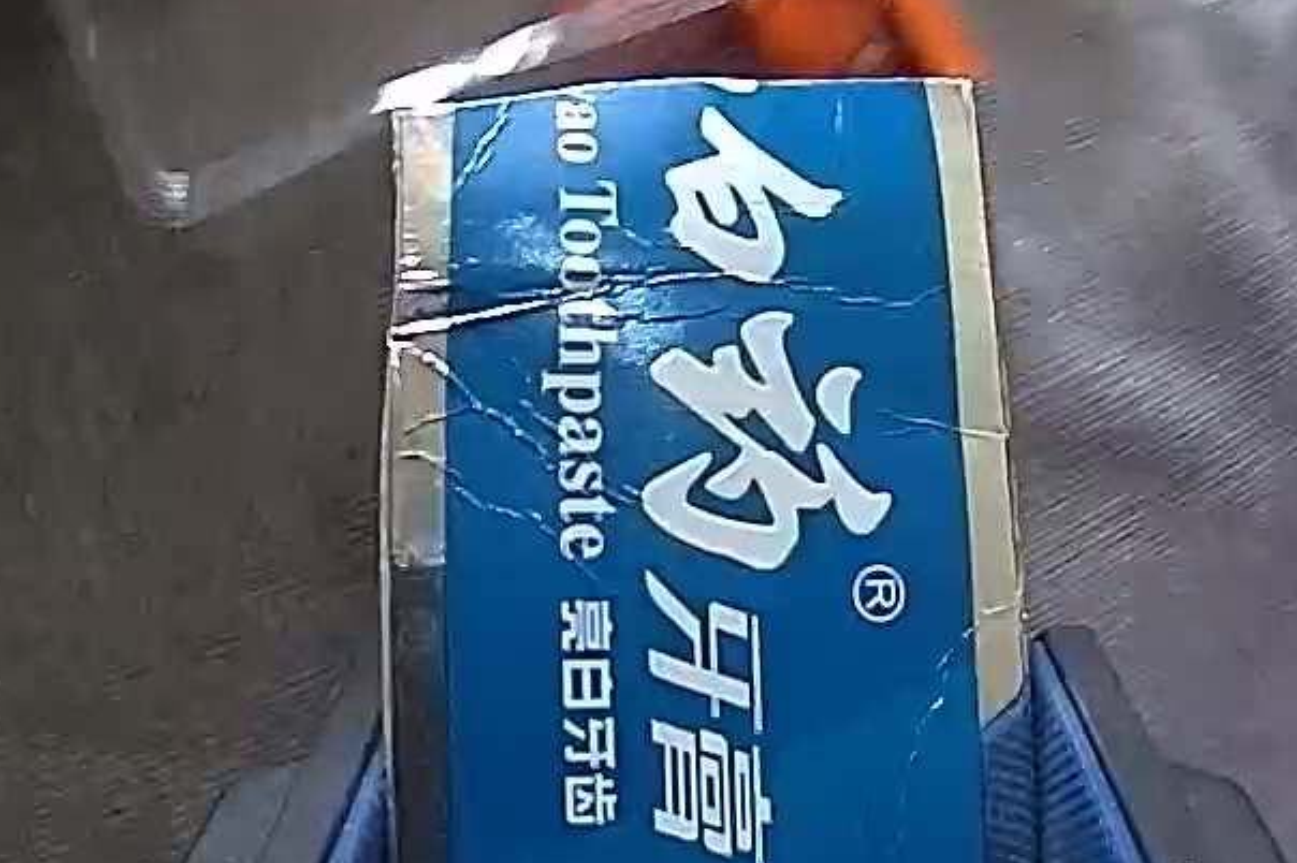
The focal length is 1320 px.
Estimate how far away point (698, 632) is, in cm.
10.2
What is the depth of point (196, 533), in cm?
15.3
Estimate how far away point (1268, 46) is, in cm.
22.5
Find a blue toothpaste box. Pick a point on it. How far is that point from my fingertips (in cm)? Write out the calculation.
Where the fingertips would meet: pixel (713, 663), depth ≈ 13.1 cm
Blue toothpaste box: pixel (703, 546), depth ≈ 10.3 cm
Ahead = object depth − fingertip depth = 10.3 − 13.1 = -2.8 cm
Right of the fingertips ≈ -0.1 cm
Down from the fingertips ≈ -1.7 cm
Total distance = √(ahead² + right² + down²) = √((-2.8)² + (-0.1)² + (-1.7)²) = 3.3 cm
